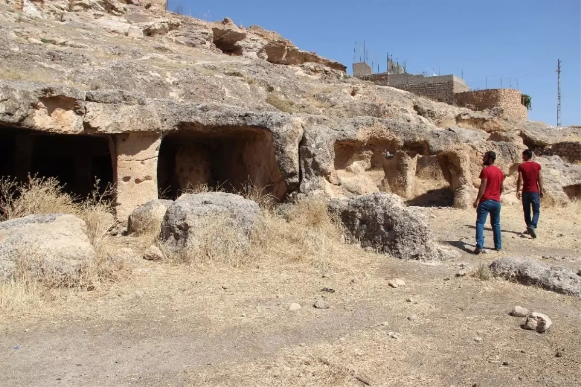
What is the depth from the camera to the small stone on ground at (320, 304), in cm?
411.7
